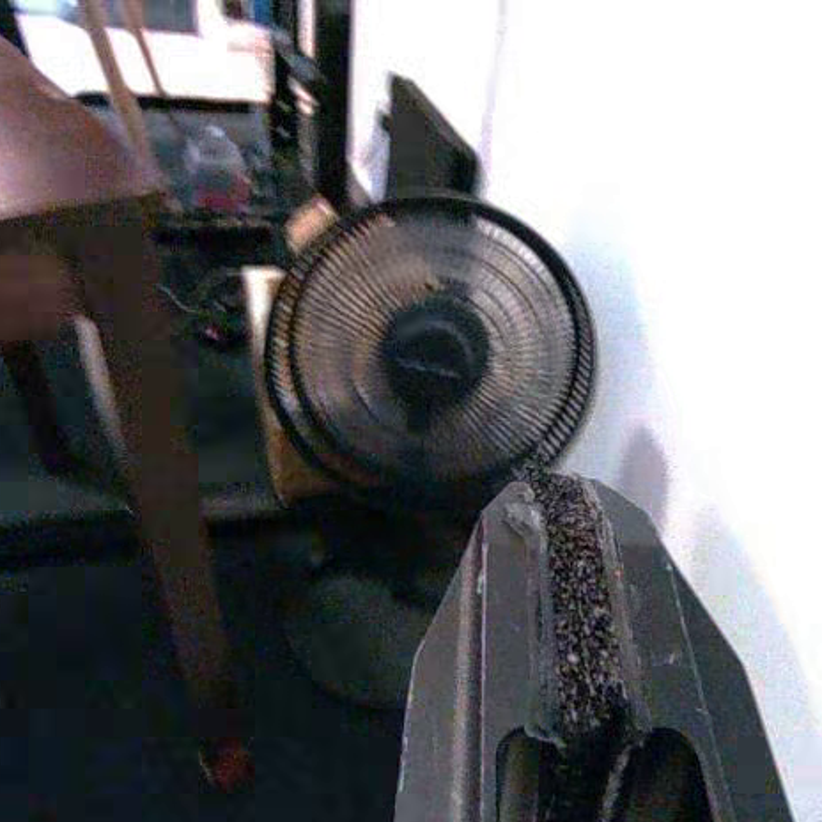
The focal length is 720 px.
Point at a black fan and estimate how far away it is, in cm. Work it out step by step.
Pixel: (433, 349)
Edge pixels: (290, 437), (564, 267)
Size in the image = √((564 - 290)² + (437 - 267)²) = 322 px
True size ≈ 31.6 cm
Distance from the camera = focal length × true size / size in the image = 720 × 31.6 / 322 = 70.7 cm
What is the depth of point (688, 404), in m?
0.691
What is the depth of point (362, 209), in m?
0.674
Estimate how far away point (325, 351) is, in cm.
72.6
